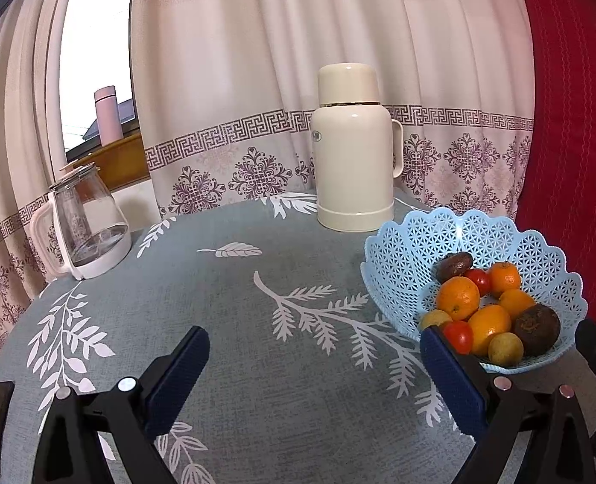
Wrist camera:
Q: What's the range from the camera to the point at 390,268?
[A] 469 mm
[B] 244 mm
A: B
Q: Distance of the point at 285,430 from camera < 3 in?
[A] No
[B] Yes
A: A
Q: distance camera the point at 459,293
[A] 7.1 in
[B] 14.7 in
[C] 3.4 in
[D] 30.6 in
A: A
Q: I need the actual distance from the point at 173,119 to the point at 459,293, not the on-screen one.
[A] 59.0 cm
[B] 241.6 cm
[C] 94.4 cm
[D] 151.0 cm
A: A
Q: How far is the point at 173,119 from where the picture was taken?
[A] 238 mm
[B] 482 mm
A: B
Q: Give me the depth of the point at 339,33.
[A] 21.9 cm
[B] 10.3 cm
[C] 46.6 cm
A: C
